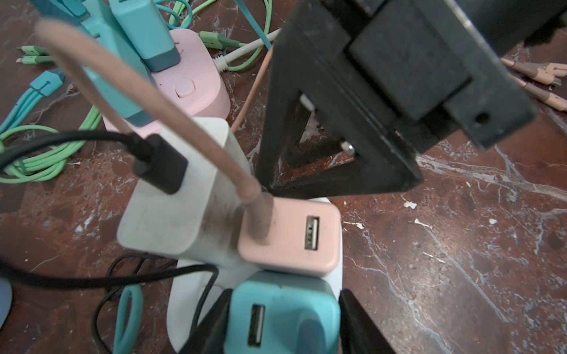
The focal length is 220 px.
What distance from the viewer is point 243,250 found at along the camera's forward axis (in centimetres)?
8.4

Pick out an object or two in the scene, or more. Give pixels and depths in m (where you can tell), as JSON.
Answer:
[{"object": "teal plug", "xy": [282, 319], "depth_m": 0.072}, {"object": "pink socket", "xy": [195, 84], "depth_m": 0.178}, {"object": "blurred pink cable", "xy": [184, 134]}, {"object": "marble table", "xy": [448, 253], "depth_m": 0.145}, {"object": "pink plug", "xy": [288, 236], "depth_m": 0.084}, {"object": "white plug", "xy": [182, 213], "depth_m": 0.080}]

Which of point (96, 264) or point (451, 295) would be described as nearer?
point (451, 295)

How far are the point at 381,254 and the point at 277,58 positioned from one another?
13.6cm

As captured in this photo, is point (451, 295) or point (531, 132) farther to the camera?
point (531, 132)

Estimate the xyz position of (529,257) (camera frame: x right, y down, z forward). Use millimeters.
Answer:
(165, 50, 139)

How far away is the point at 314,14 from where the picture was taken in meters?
0.06

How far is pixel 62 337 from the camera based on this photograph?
0.498ft

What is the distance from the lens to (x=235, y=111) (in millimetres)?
202

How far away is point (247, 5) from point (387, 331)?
0.32 meters

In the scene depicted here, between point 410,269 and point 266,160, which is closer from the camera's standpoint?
point 266,160

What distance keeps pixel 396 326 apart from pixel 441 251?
5.6cm

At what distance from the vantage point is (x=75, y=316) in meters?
0.15

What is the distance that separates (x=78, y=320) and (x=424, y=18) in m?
0.24

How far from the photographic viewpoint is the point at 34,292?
0.16 m

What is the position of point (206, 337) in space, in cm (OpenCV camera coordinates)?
(-2.4, 4.6, 6.6)

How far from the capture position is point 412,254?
0.483 feet

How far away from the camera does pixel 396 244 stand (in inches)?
5.92
